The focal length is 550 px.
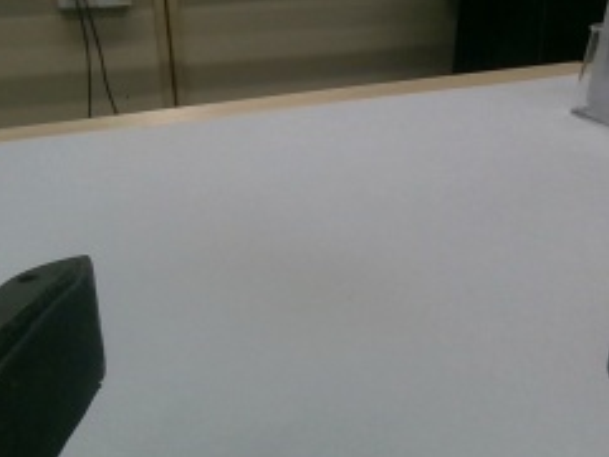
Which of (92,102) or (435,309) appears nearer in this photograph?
(435,309)

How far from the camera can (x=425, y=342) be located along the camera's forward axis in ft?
0.76

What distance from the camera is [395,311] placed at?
24.8cm

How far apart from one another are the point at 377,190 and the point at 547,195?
4.23 inches

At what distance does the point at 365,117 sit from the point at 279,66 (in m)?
1.28

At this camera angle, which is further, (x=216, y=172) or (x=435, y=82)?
(x=435, y=82)

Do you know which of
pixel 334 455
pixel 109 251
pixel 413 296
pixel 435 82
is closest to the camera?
pixel 334 455

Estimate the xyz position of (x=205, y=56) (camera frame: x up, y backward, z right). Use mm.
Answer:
(480, -1544, -276)

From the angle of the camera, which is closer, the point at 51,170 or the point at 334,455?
the point at 334,455

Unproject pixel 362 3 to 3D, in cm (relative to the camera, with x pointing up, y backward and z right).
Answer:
(68.9, -169.7, 17.8)

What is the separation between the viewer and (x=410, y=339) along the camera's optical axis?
0.23m

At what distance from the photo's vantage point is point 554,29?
129.3cm

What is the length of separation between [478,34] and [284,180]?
4.335ft

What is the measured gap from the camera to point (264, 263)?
0.28m

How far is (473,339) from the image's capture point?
0.763 ft

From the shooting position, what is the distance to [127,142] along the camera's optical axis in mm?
401

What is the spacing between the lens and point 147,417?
0.19 m

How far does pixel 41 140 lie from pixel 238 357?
0.887 ft

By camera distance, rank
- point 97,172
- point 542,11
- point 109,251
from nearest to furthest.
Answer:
point 109,251, point 97,172, point 542,11

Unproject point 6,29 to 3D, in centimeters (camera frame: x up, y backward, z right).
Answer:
(46.4, -127.5, -69.3)

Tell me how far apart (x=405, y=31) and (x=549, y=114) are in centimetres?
146.2

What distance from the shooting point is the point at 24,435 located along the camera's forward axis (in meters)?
0.07

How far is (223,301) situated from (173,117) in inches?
12.03
